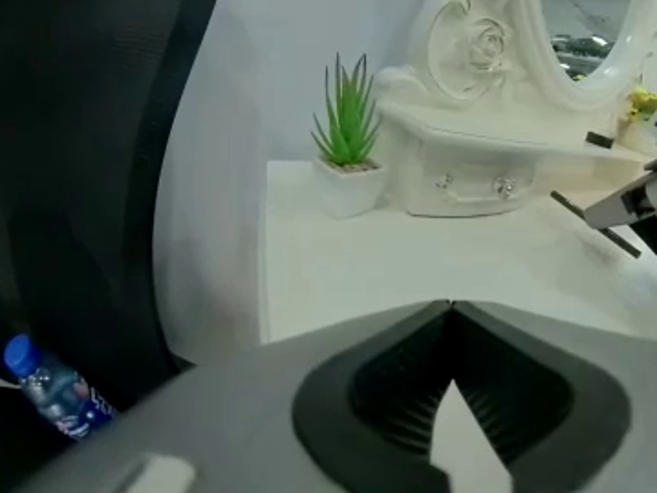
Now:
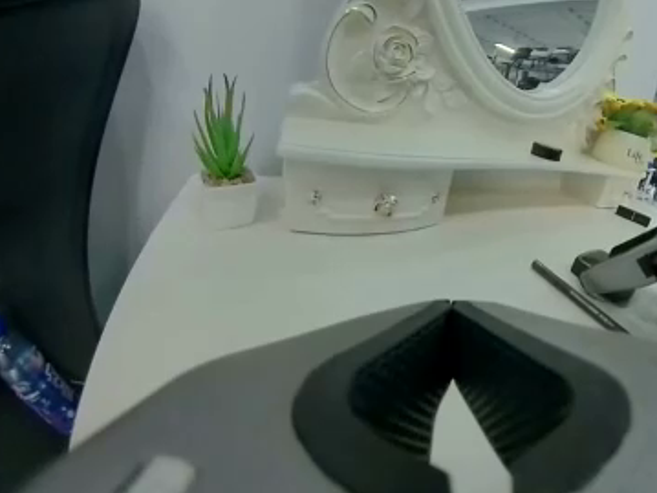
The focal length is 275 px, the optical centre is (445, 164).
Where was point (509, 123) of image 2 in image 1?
[564, 114]
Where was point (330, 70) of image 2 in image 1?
[428, 57]
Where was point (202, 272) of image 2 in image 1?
[356, 266]
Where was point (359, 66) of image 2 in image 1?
[451, 55]
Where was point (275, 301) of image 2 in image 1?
[448, 284]
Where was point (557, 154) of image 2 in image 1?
[609, 143]
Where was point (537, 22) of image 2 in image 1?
hidden
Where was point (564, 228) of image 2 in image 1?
hidden
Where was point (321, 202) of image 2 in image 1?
[450, 186]
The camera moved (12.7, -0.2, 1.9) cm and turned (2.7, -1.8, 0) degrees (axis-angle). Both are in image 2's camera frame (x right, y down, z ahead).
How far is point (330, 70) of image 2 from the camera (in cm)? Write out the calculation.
Same point in image 1: (428, 57)
Lens distortion: too large to triangulate
Estimated depth ≈ 30.6 cm
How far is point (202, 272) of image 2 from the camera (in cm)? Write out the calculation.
Same point in image 1: (356, 266)
Lens distortion: too large to triangulate
Estimated depth ≈ 16.2 cm
